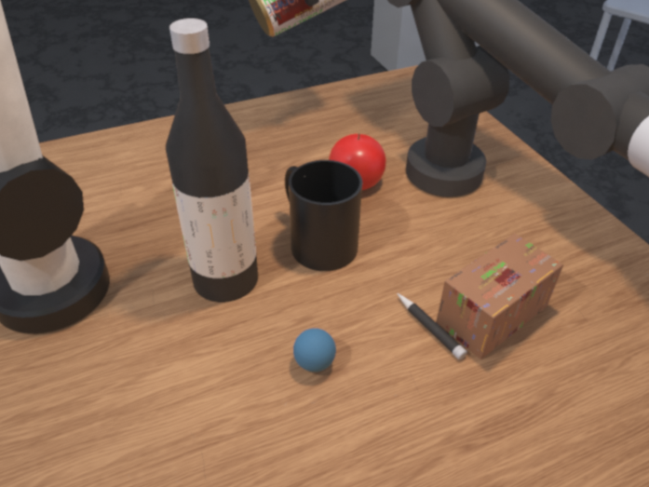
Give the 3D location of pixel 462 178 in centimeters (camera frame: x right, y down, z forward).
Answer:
(18.2, -8.6, 78.1)

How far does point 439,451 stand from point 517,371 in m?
0.12

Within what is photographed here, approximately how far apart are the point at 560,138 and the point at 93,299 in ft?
1.78

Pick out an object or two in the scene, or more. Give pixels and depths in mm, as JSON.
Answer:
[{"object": "marker", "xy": [434, 329], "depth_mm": 625}, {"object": "box", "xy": [497, 294], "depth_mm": 585}, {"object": "bottle", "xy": [209, 175], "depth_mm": 543}]

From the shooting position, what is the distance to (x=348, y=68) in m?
2.76

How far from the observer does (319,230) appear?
0.66m

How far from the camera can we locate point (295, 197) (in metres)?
0.64

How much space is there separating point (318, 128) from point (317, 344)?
45.0cm

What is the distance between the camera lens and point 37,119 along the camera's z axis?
7.894ft

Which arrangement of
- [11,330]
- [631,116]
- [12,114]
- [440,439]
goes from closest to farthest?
[12,114] < [440,439] < [631,116] < [11,330]

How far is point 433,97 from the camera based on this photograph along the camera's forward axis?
726 mm

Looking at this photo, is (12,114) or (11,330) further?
(11,330)

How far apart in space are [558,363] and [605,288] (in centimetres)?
13.5

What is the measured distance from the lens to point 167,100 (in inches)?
99.59

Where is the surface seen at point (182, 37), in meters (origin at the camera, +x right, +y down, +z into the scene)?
(-0.114, -0.166, 0.475)

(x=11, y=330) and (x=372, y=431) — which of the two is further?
(x=11, y=330)

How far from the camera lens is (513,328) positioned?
2.048 feet

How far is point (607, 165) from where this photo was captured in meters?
2.21
